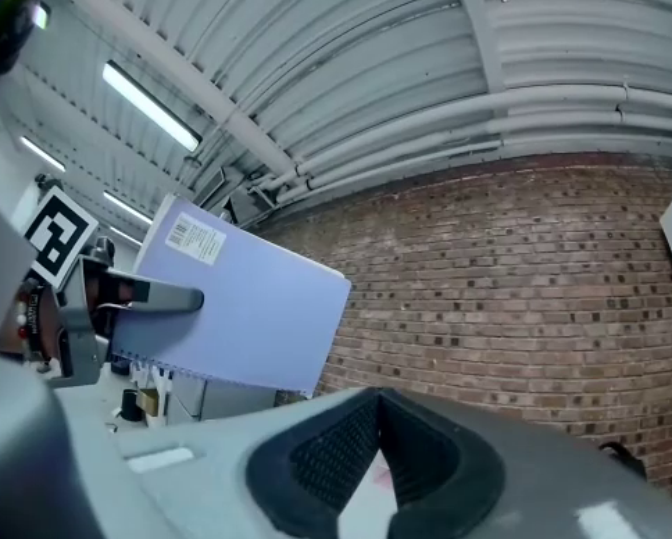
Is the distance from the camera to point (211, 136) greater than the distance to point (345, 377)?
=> yes
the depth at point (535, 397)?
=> 50.5 centimetres
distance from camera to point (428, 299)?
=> 99.7 centimetres
